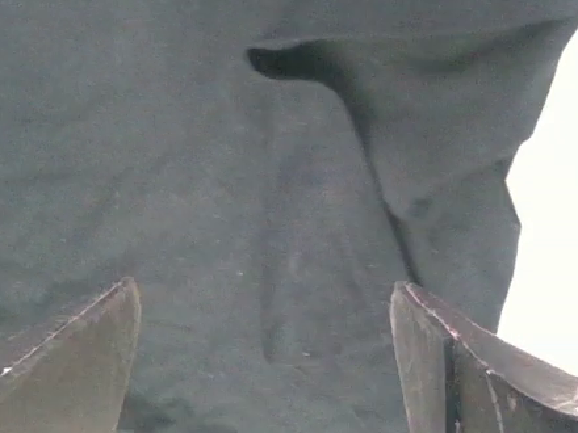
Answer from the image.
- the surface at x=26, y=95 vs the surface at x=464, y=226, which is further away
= surface at x=26, y=95
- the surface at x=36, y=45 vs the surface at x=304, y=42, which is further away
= surface at x=36, y=45
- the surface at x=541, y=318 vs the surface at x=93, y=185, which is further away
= surface at x=93, y=185
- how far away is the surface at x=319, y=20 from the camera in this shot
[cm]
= 21.0
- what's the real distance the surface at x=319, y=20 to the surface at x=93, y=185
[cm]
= 13.9
